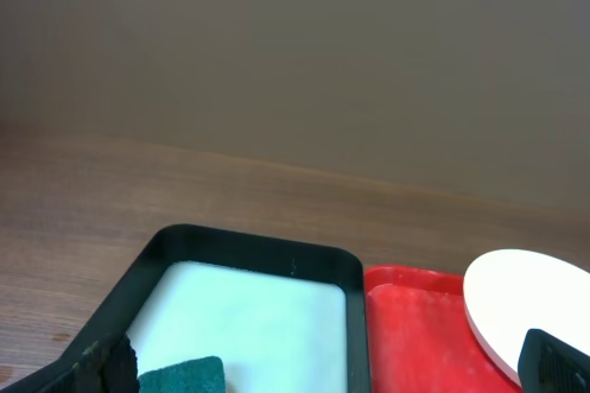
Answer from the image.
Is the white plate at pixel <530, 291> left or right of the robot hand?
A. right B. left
A
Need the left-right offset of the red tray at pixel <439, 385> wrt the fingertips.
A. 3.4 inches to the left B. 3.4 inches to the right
B
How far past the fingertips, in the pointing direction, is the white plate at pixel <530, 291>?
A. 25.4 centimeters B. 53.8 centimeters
A
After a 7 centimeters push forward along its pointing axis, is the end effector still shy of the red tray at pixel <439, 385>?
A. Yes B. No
A
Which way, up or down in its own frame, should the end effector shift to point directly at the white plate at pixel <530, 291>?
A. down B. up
A
